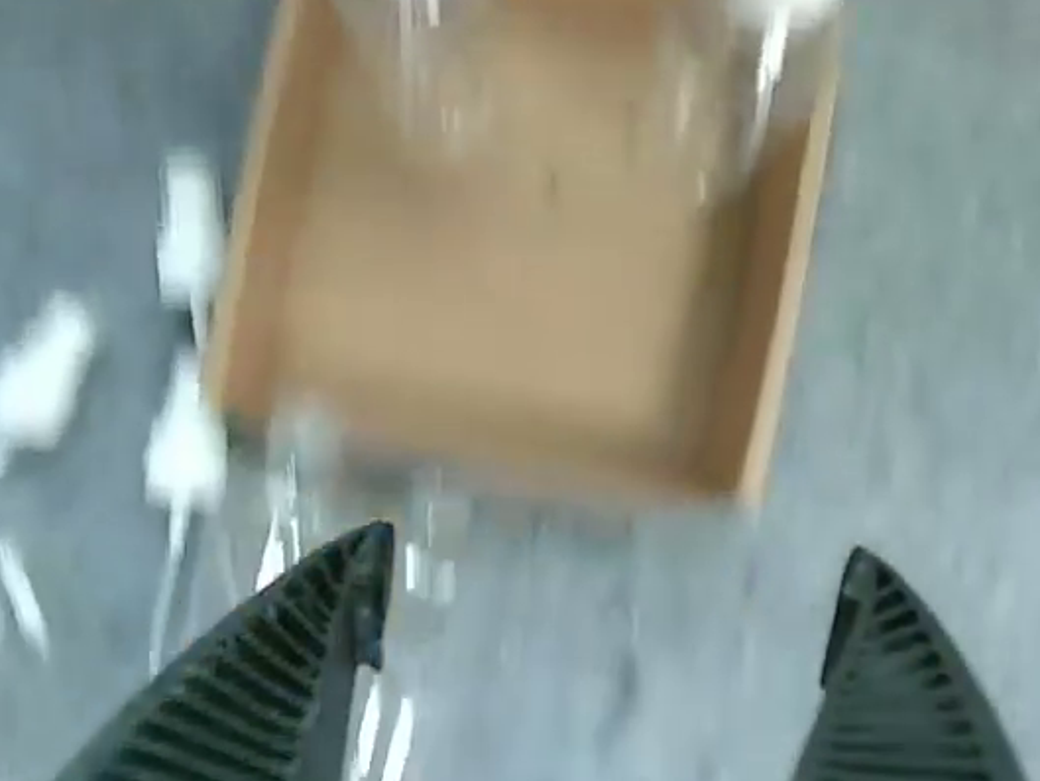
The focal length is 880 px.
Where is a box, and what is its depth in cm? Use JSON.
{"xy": [523, 319], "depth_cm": 27.3}
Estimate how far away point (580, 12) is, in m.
0.278
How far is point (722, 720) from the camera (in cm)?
27.0
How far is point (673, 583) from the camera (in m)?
0.271
